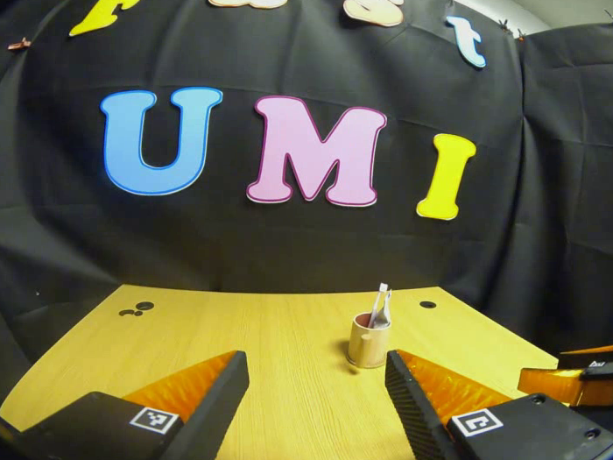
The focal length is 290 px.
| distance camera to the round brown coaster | not in frame |
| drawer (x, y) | not found |
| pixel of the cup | 367,342 |
